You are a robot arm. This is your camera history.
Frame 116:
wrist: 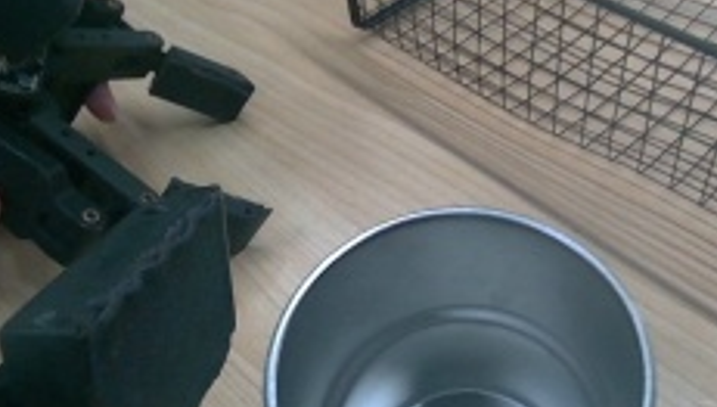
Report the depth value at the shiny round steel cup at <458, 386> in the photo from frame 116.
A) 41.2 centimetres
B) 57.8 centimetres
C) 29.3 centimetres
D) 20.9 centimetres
D

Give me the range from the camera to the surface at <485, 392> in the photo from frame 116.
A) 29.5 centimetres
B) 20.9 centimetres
B

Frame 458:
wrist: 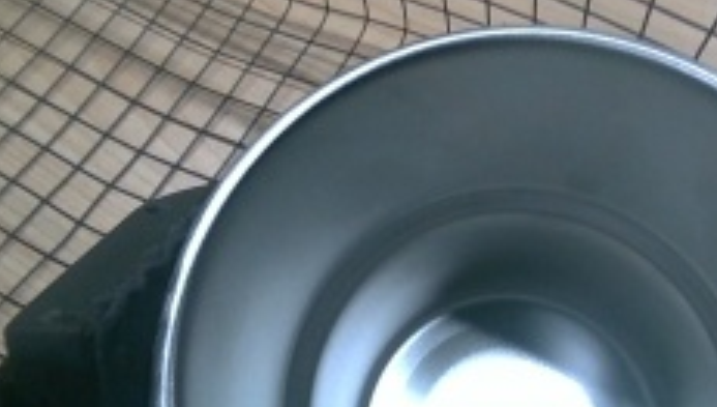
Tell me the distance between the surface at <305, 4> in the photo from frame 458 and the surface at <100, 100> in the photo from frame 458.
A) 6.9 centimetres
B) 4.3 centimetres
A

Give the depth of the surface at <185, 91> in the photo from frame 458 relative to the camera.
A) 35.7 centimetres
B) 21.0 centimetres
B

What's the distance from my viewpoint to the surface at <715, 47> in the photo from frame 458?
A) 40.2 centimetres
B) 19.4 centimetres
B

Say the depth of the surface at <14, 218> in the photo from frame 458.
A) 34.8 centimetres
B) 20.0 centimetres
B

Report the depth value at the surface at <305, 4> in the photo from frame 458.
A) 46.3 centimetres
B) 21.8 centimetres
B

